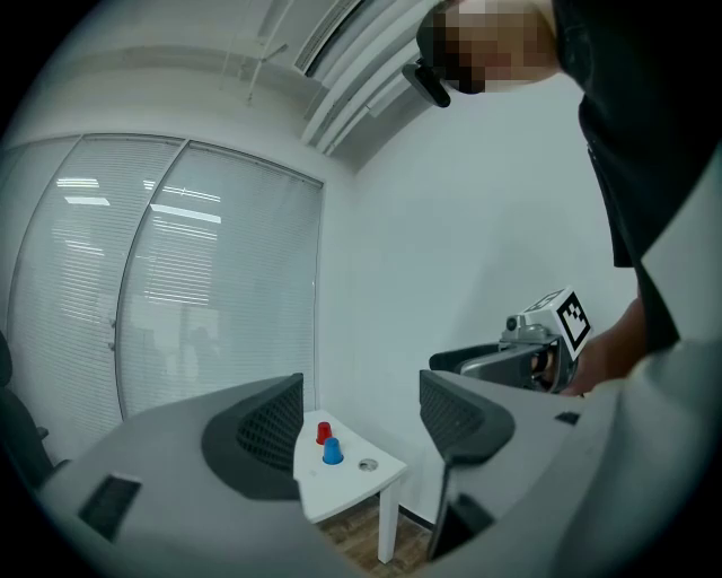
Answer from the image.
How far into the scene is pixel [373, 265], counting from the camera (cm)?
Answer: 106.7 centimetres
Is pixel [344, 136] further away from the camera than pixel [302, 346]? Reply YES or NO.
Answer: YES
camera distance: pixel [295, 308] less than pixel [496, 194]? Reply YES or NO.
Answer: NO
pixel [408, 410] further than 30 centimetres from cam
Reply YES or NO.
Answer: YES
What's the distance from my viewpoint to pixel [360, 256] (cm)?
Answer: 118.6 centimetres
